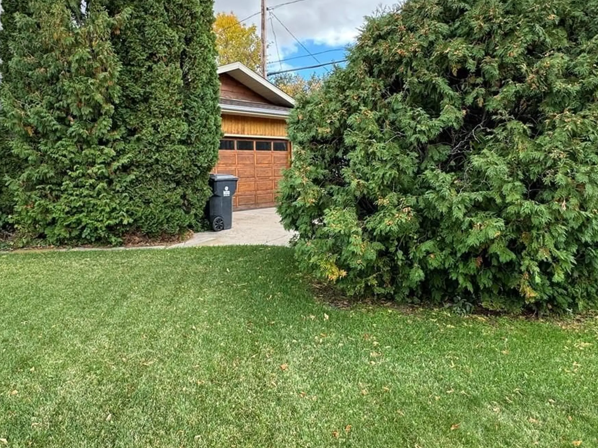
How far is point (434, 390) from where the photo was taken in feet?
10.0

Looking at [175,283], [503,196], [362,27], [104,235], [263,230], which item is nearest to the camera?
[503,196]

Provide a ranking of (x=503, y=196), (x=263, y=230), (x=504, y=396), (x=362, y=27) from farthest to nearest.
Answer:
(x=263, y=230), (x=362, y=27), (x=503, y=196), (x=504, y=396)

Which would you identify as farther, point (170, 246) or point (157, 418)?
point (170, 246)

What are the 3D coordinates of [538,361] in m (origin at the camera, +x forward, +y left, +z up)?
(3.59, -1.70, -1.00)

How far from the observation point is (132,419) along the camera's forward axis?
246 cm

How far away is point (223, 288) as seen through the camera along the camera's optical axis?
199 inches

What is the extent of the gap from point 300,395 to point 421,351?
121 cm

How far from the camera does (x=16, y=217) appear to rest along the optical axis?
7096 millimetres

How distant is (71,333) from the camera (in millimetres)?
3585

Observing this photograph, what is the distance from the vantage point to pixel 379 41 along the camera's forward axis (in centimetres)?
425

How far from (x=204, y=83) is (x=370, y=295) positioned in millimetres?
5521

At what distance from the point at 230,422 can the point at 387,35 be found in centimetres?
358

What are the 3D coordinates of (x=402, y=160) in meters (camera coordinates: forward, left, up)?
(3.99, -0.85, 0.56)

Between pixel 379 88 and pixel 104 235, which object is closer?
pixel 379 88

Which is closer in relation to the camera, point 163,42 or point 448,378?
point 448,378

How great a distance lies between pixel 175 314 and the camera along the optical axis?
4.18m

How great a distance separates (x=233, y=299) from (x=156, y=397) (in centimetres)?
200

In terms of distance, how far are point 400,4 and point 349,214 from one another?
2.09 metres

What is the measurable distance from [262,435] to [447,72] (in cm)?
337

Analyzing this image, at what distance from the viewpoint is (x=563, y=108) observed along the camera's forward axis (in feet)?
12.6

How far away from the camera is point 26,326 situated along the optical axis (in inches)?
144

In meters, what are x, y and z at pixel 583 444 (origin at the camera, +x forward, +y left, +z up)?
(2.59, -1.43, -1.14)
